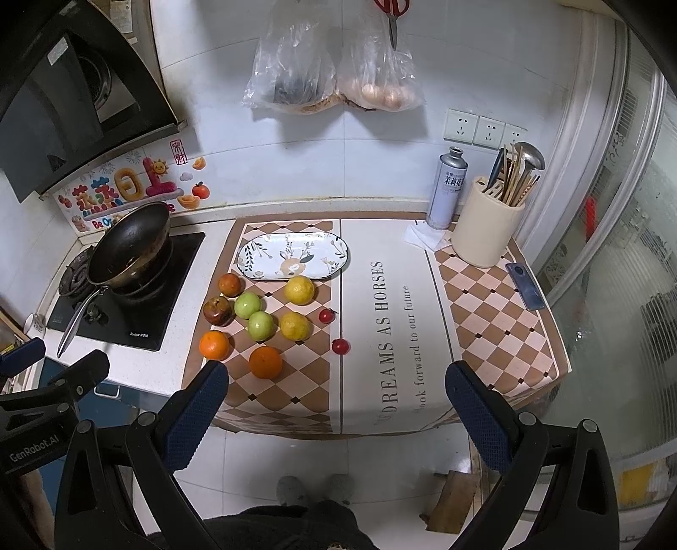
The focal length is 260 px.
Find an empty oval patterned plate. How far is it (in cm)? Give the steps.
Location: (292, 255)
Edges: (237, 256), (347, 255)
Span in pixels = sqrt((347 - 237)^2 + (256 - 255)^2) = 110 px
Physical span: about 27.8 cm
Depth = focal length * physical span / span in pixels = 260 * 27.8 / 110 = 65.7 cm
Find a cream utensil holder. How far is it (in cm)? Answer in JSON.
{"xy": [487, 229], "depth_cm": 53.6}
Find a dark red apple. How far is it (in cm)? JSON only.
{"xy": [218, 311], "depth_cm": 50.4}
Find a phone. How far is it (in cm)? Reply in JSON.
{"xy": [525, 286], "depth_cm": 57.2}
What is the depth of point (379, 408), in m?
0.430
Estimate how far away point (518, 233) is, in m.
0.696
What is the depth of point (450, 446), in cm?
99.8
